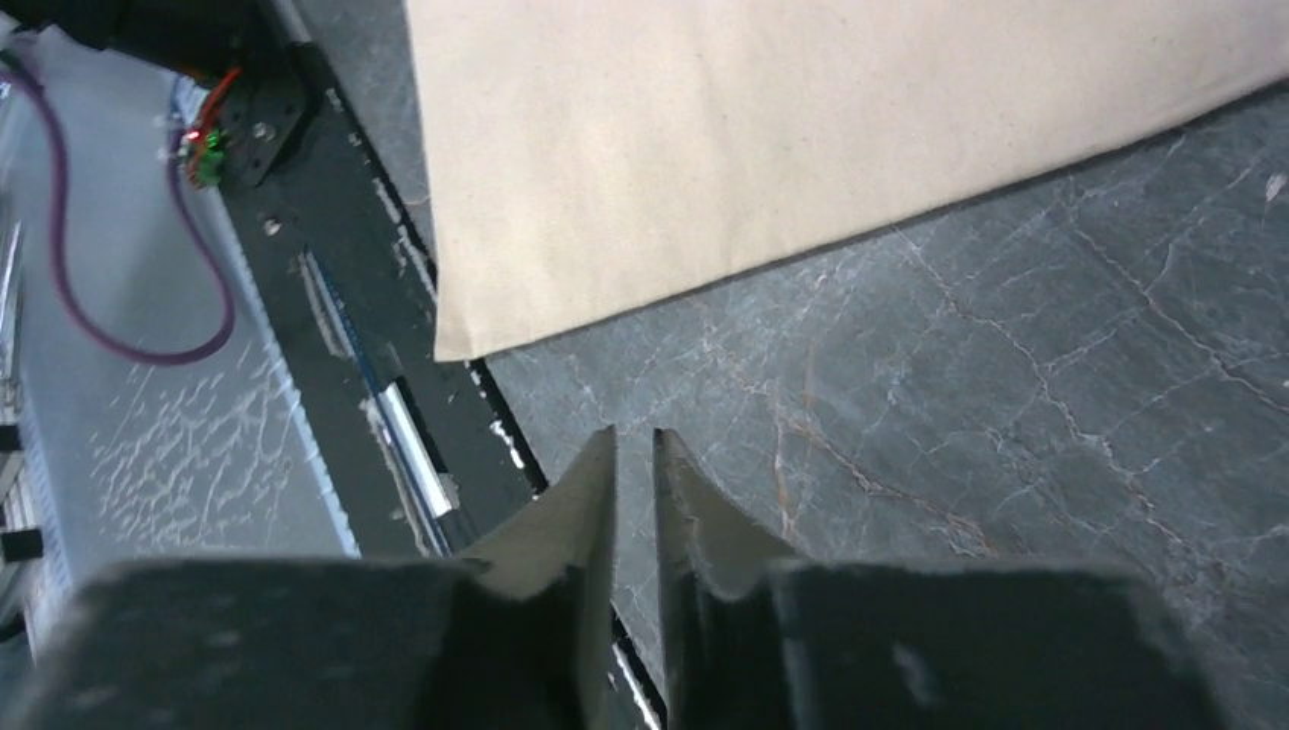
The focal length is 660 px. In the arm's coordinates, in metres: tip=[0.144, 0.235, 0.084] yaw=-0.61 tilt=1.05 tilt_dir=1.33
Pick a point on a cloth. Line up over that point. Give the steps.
Cloth: at (674, 140)
Going straight down, the gripper lands at: (760, 429)
Offset right in the picture ≈ -0.029 m
Offset up in the picture ≈ 0.101 m
Picture right, in the arm's axes = (cos(yaw), sin(yaw)) = (cos(-0.61), sin(-0.61)) = (0.820, -0.573)
Picture up, in the arm's axes = (-sin(yaw), cos(yaw)) = (0.573, 0.820)
Move = offset right × picture right + offset up × picture up = -0.029 × (0.820, -0.573) + 0.101 × (0.573, 0.820) = (0.034, 0.099) m
Goal = tip + move = (0.144, 0.235) + (0.034, 0.099) = (0.178, 0.334) m
Length of the move = √(0.034² + 0.099²) = 0.105 m
Already lined up (within 0.02 m)? 0.105 ≥ 0.02, so no
